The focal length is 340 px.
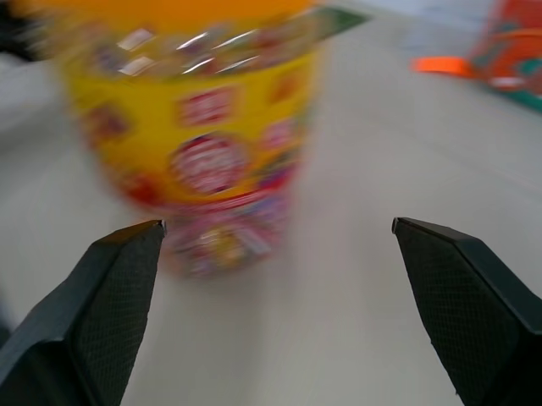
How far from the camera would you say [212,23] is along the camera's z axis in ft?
0.379

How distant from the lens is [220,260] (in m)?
0.238

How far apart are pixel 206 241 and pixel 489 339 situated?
180mm

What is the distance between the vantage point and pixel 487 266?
67mm

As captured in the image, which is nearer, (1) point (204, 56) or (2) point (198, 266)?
(1) point (204, 56)

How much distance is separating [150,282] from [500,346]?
0.258 feet

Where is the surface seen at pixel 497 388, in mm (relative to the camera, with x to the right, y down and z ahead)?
(42, 34, 61)

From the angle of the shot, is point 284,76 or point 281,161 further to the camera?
point 281,161

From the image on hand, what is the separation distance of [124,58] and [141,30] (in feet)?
0.049

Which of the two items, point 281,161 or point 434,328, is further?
point 281,161

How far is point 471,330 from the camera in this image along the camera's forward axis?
6.7 centimetres

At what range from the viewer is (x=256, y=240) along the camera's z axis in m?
0.241

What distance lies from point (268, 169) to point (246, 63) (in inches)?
2.42

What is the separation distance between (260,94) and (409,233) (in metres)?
0.085

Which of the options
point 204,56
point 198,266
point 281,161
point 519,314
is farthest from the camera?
point 198,266

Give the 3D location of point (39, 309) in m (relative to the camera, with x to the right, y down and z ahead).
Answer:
(-0.040, 0.019, 0.059)

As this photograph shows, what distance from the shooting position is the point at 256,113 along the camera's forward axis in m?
0.149

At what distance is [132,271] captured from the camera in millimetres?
77

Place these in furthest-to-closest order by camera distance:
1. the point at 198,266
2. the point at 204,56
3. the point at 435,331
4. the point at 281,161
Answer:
the point at 198,266 → the point at 281,161 → the point at 204,56 → the point at 435,331

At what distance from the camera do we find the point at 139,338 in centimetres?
8.0

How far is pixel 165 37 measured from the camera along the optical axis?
117 mm

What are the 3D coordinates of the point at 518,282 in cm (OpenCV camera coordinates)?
(4.8, 1.5, 6.3)

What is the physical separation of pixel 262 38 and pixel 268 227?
136 millimetres
